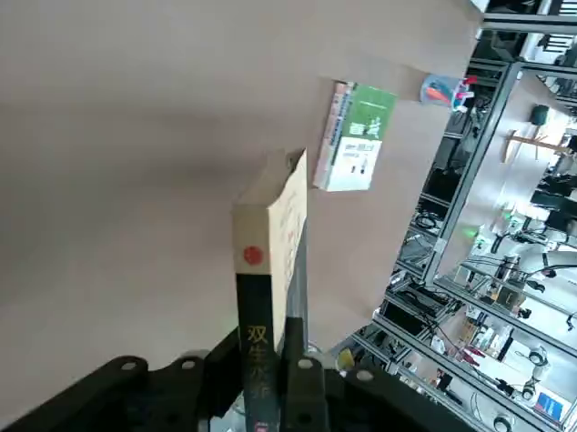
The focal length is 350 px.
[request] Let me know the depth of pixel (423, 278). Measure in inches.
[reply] roughly 79.6 in
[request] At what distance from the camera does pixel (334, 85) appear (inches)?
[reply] roughly 29.0 in
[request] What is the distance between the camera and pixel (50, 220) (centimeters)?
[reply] roughly 44.8 cm
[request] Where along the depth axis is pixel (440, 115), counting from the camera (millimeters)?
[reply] roughly 1176 mm
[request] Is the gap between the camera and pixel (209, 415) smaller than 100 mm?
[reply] yes
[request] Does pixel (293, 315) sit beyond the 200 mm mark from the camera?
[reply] no
